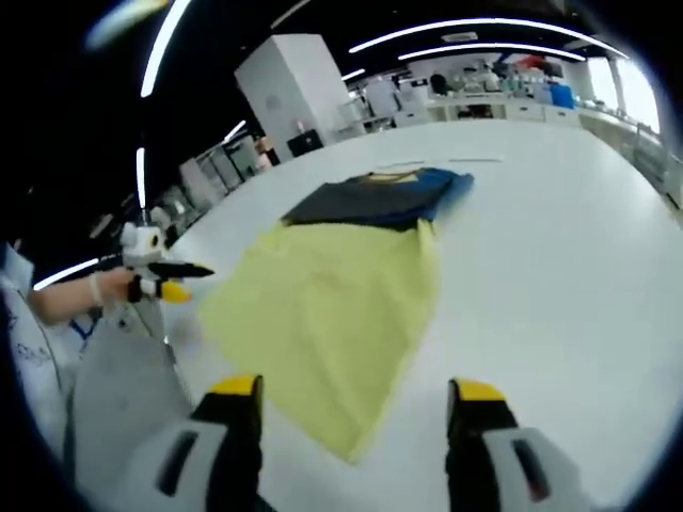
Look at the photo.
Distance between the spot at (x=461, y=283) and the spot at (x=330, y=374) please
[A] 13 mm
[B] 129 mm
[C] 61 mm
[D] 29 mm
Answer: B
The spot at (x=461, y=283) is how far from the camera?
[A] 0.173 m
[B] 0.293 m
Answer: A
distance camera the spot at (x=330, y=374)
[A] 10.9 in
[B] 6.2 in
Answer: B
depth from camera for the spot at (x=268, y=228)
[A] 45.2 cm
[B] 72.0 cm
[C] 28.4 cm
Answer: A
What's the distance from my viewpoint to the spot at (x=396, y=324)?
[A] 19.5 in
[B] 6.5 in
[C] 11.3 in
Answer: B
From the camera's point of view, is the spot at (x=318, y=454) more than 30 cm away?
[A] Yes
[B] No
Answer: B
